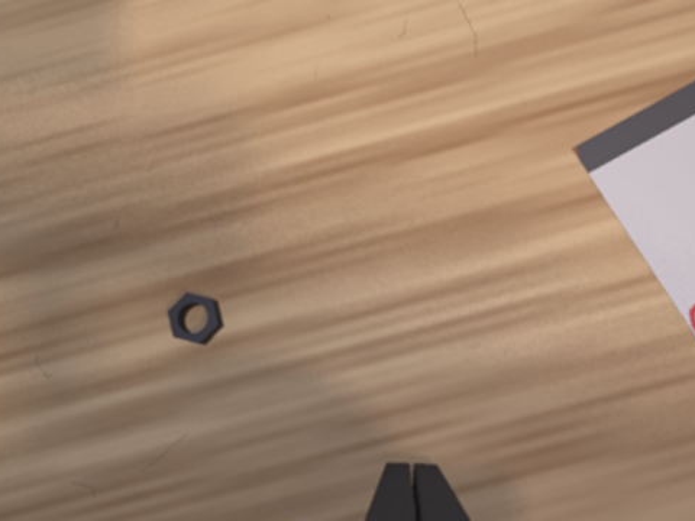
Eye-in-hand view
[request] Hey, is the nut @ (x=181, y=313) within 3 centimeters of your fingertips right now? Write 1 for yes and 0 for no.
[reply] 0
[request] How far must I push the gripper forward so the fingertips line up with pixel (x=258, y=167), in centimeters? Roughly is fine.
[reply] 3 centimeters
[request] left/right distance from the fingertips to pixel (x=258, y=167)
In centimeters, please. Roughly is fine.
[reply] 3 centimeters left
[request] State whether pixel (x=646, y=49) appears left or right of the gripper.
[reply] right
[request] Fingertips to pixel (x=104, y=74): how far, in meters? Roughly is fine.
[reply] 0.11 meters
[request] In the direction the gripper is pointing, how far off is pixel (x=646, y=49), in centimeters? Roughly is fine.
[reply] 4 centimeters
